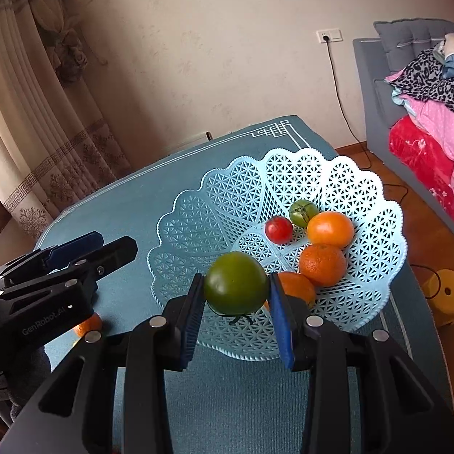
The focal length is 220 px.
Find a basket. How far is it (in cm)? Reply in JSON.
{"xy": [202, 223], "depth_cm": 23.7}
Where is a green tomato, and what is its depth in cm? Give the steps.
Position in the image: (236, 283)
Edge pixels: (208, 268), (263, 305)
Apparent size = √((263 - 208)² + (305 - 268)²) = 66 px
True size ≈ 3.3 cm
Depth = focal length · true size / apparent size = 220 · 3.3 / 66 = 11.0 cm
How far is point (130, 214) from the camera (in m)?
0.377
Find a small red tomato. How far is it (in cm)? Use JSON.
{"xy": [279, 230], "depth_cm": 20.2}
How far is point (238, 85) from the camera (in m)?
1.158
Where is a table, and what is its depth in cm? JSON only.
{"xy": [129, 285], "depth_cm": 25.2}
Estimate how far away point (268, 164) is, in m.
0.249
